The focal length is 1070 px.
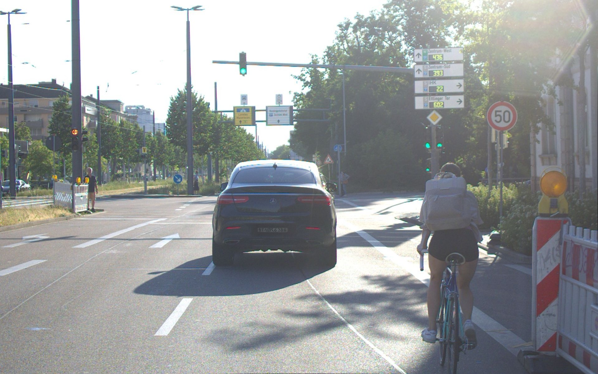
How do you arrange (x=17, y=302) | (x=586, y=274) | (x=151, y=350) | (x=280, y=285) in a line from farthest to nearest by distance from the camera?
(x=280, y=285) > (x=17, y=302) > (x=151, y=350) > (x=586, y=274)

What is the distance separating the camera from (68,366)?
849 cm

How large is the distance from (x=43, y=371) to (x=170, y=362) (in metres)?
1.00

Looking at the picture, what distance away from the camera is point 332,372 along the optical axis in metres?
8.20

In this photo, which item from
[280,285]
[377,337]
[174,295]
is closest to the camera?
[377,337]

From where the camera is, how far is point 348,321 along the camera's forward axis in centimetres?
1113

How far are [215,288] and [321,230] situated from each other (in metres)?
2.63

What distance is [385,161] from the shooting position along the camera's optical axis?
2941 inches

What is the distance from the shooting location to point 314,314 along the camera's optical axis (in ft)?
38.2

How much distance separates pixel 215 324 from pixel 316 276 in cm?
506

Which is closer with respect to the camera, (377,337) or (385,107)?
(377,337)

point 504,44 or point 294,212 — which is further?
point 504,44

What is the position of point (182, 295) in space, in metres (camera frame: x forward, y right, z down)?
(13.31, -1.43, 1.39)

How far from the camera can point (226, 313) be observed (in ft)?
38.2

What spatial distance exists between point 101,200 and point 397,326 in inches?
1267

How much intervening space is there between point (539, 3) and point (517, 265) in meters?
4.82

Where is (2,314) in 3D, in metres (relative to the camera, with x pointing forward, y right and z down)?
(11.40, -3.14, 1.39)

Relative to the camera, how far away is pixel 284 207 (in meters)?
16.4

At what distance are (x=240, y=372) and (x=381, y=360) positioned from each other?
50.7 inches

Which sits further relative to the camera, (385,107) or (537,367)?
(385,107)

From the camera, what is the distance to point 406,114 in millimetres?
78488

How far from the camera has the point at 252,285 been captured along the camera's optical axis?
14614 mm

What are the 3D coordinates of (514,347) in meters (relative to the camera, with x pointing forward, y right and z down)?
(9.45, 1.93, 1.44)
